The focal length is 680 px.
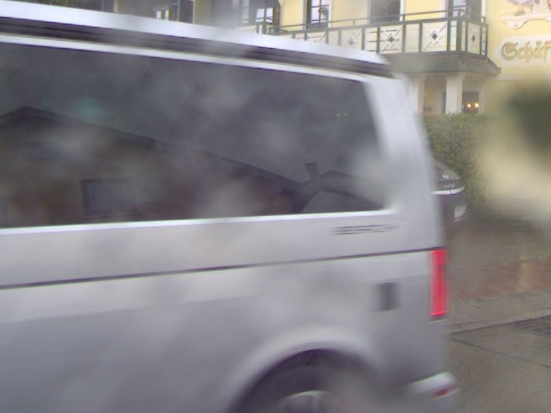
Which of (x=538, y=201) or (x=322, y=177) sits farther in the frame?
(x=538, y=201)

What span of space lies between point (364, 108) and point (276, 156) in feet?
1.57

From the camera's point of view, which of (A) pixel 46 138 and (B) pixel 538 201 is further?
(B) pixel 538 201

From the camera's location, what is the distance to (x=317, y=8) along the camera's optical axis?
1926 centimetres

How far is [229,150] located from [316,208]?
0.58m

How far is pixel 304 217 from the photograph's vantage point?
266cm

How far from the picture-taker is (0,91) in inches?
88.7

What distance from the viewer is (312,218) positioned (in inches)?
106

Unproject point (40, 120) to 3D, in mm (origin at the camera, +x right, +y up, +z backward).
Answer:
(-773, 275, -2226)

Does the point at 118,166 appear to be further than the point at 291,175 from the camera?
No

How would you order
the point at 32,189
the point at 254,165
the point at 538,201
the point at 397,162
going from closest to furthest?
the point at 32,189 → the point at 254,165 → the point at 397,162 → the point at 538,201

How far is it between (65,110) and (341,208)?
114 cm

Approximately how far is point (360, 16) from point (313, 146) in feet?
53.0

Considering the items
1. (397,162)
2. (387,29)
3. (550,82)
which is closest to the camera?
(397,162)

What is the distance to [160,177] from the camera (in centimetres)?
249

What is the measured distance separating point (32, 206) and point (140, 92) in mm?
549

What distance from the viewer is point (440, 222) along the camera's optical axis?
304 centimetres

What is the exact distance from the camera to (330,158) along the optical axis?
255 cm

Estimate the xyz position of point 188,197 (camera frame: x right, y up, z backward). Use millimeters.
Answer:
(-310, 34, -2431)

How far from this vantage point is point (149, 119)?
234cm

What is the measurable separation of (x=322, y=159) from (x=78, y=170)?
36.6 inches

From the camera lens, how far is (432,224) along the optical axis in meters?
3.02

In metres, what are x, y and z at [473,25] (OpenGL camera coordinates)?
(4.58, 4.03, -15.33)
